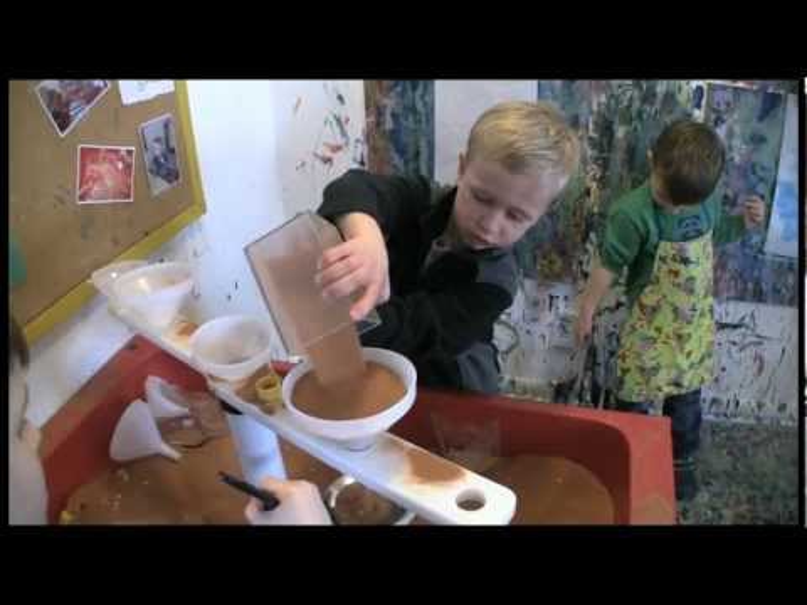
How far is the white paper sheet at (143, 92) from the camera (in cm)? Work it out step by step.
Edges: (119, 90), (174, 89)
Real span ≈ 6.5 cm
Span in the image = √((174 - 119)² + (90 - 89)²) = 55 px
Focal length ≈ 600 px
Depth = focal length × real span / span in the image = 600 × 6.5 / 55 = 70.9 cm
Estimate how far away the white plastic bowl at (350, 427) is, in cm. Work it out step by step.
Edges: (282, 393), (417, 393)
Real span ≈ 11.4 cm
Span in the image = 417 - 282 = 135 px
Depth = focal length × real span / span in the image = 600 × 11.4 / 135 = 50.7 cm
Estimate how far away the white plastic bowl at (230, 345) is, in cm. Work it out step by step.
Edges: (189, 349), (272, 349)
Real span ≈ 8.6 cm
Span in the image = 272 - 189 = 83 px
Depth = focal length × real span / span in the image = 600 × 8.6 / 83 = 62.2 cm
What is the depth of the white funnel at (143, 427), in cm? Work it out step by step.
Edges: (109, 454), (180, 454)
Real span ≈ 8.1 cm
Span in the image = 180 - 109 = 71 px
Depth = focal length × real span / span in the image = 600 × 8.1 / 71 = 68.5 cm
